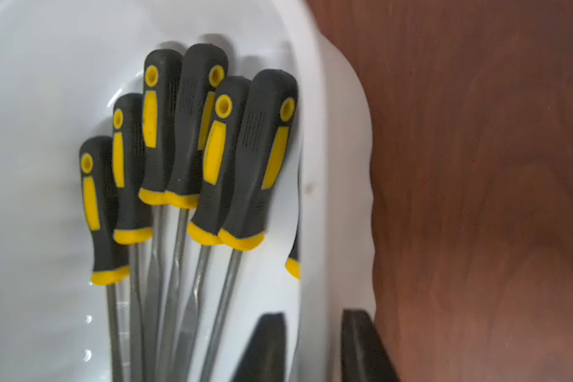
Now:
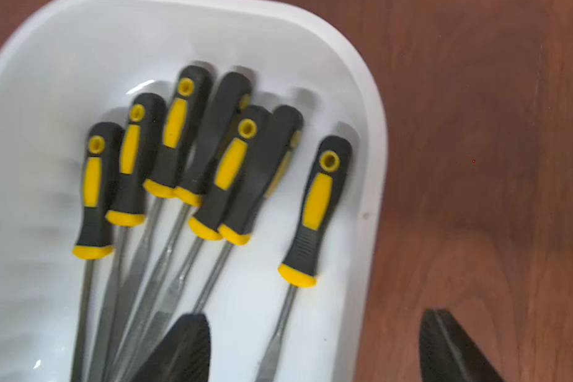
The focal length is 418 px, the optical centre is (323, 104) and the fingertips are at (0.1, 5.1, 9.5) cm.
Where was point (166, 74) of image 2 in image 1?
[139, 66]
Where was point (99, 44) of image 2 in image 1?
[59, 52]
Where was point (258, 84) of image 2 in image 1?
[234, 49]
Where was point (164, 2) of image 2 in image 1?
out of view
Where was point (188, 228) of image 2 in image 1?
[190, 236]
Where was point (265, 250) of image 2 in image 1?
[276, 247]
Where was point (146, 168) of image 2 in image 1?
[138, 176]
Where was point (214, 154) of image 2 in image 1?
[196, 145]
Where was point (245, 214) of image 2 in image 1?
[245, 212]
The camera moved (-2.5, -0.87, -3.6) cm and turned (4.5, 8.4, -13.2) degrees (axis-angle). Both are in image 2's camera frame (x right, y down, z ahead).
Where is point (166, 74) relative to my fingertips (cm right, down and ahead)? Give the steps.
Same point in image 1: (139, 66)
Lens distortion: small
Without the rotation = (139, 66) rotated by (-4.5, -8.4, 13.2) degrees = (74, 46)
Shift in x = 74 - 166 = -92 px
Pixels from centre = 74 - 323 = -249 px
Depth = (focal length * move right - pixels from centre * move ahead) / shift = (418 * (-2.5) - (-249) * (-3.6)) / (-92) = (-1045 - 896.4) / (-92) = -1941.4 / (-92) = 21.1 cm
Right of the camera = (x - centre x) * depth / focal length = (166 - 323) * 21.1 / 418 = -7.9 cm
Down from the camera = (y - centre y) * depth / focal length = (74 - 104) * 21.1 / 418 = -1.5 cm
From the fingertips = (right, down, depth) - fingertips = (-7.9, -1.5, 21.1) - (0.1, 5.1, 9.5) = (-8.0, -6.6, 11.6) cm
Between the fingers? no
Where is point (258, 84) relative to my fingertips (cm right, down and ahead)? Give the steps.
Same point in image 1: (234, 49)
Lens distortion: small
Without the rotation = (234, 49) rotated by (-4.5, -8.4, 13.2) degrees = (181, 54)
Shift in x = 181 - 258 = -77 px
Pixels from centre = 181 - 323 = -142 px
Depth = (focal length * move right - pixels from centre * move ahead) / shift = (418 * (-2.5) - (-142) * (-3.6)) / (-77) = (-1045 - 511.2) / (-77) = -1556.2 / (-77) = 20.2 cm
Right of the camera = (x - centre x) * depth / focal length = (258 - 323) * 20.2 / 418 = -3.1 cm
Down from the camera = (y - centre y) * depth / focal length = (84 - 104) * 20.2 / 418 = -1.0 cm
From the fingertips = (right, down, depth) - fingertips = (-3.1, -1.0, 20.2) - (0.1, 5.1, 9.5) = (-3.2, -6.1, 10.7) cm
Between the fingers? no
